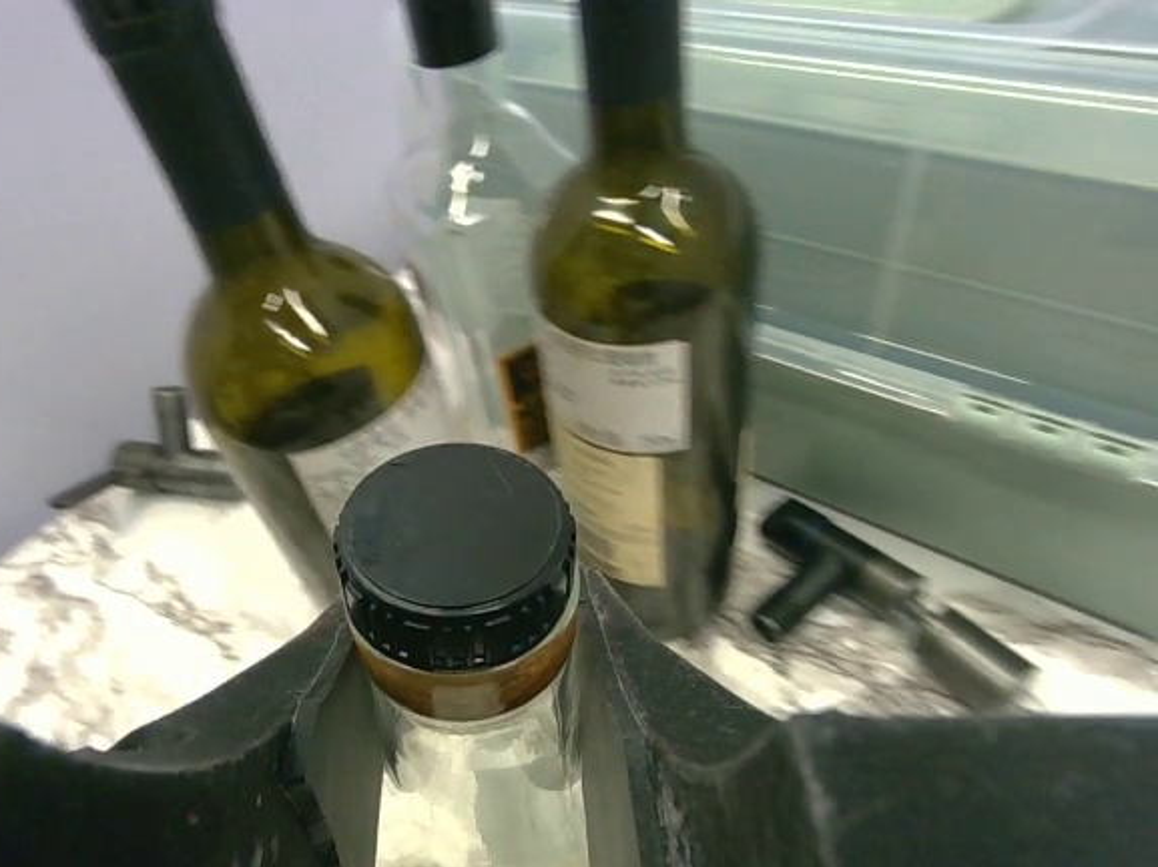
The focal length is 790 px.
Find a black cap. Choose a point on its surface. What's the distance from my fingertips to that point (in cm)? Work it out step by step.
Where the fingertips would meet: pixel (491, 590), depth ≈ 14.9 cm
Black cap: pixel (456, 536), depth ≈ 10.0 cm
Ahead = object depth - fingertip depth = 10.0 - 14.9 = -4.9 cm
Right of the fingertips ≈ -0.2 cm
Down from the fingertips ≈ -1.3 cm
Total distance = √(ahead² + right² + down²) = √((-4.9)² + (-0.2)² + (-1.3)²) = 5.1 cm
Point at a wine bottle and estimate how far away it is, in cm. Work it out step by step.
Position in the image: (647, 235)
Edge pixels: (542, 319), (751, 319)
Apparent size = 751 - 542 = 209 px
Real size ≈ 6.3 cm
Depth = focal length · real size / apparent size = 790 · 6.3 / 209 = 23.8 cm
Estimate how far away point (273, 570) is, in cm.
42.7
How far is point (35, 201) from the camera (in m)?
0.432
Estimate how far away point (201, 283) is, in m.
0.524
